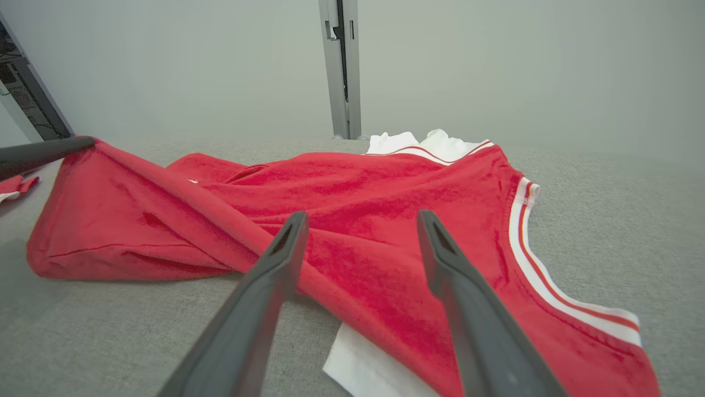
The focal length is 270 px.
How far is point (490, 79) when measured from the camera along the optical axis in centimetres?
58.4

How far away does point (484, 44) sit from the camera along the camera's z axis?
0.551 meters

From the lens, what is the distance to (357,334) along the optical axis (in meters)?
0.169

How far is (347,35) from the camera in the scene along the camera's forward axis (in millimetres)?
596

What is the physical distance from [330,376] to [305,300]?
0.165 feet

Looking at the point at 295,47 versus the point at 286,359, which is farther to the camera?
the point at 295,47

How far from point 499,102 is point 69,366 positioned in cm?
74.9

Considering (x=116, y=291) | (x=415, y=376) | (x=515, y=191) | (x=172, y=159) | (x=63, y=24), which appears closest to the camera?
(x=415, y=376)

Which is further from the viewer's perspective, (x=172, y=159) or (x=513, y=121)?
(x=513, y=121)

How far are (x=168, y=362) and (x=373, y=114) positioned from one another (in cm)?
63.1

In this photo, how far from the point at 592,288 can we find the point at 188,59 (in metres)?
0.896

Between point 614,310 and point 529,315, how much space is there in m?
0.055

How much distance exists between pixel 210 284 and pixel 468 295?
0.194 metres

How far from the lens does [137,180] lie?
229mm

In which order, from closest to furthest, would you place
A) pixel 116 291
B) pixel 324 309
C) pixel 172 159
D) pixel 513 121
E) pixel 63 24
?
pixel 324 309 → pixel 116 291 → pixel 172 159 → pixel 513 121 → pixel 63 24

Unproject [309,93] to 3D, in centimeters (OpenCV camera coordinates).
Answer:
(-10.8, -26.1, 68.9)

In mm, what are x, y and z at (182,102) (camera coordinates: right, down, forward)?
(-494, -274, 782)

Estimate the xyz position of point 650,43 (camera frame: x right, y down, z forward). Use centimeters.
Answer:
(56.9, -29.3, 48.5)

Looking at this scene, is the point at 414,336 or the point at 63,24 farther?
the point at 63,24

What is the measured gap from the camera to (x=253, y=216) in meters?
0.228

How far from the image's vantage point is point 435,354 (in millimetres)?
149

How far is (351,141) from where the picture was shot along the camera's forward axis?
408 mm

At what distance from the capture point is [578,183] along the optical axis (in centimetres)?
29.1
